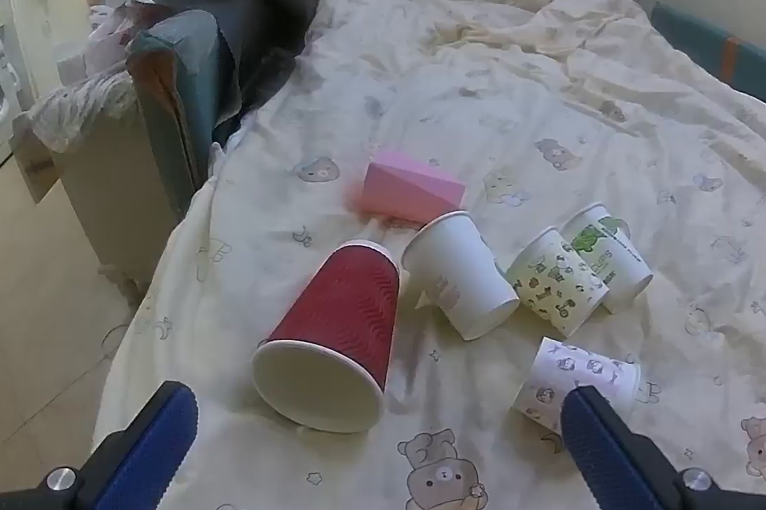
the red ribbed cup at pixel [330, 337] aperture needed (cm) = 7.3
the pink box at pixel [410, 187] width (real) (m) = 0.061
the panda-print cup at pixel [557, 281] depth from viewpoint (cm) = 30.9
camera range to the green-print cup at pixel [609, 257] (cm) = 32.8
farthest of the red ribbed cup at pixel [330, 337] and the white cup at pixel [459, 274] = white cup
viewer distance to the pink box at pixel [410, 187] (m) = 0.411
